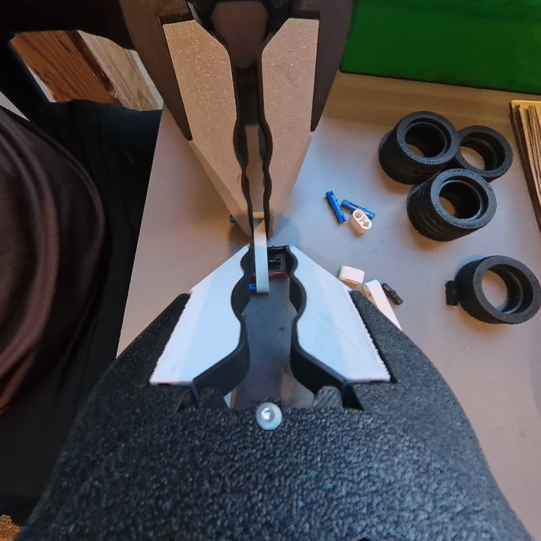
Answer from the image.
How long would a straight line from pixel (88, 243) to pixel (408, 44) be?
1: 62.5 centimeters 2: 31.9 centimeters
2

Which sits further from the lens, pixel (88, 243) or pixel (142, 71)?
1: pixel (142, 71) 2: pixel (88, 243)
1

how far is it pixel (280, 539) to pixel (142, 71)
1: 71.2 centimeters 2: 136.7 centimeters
2

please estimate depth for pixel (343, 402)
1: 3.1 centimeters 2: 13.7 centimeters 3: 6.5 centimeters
3

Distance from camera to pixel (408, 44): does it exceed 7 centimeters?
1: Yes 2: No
1

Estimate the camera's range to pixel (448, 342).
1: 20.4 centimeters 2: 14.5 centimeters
2

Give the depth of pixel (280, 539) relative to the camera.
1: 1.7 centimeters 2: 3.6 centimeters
2

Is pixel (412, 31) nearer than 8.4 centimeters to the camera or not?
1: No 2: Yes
1

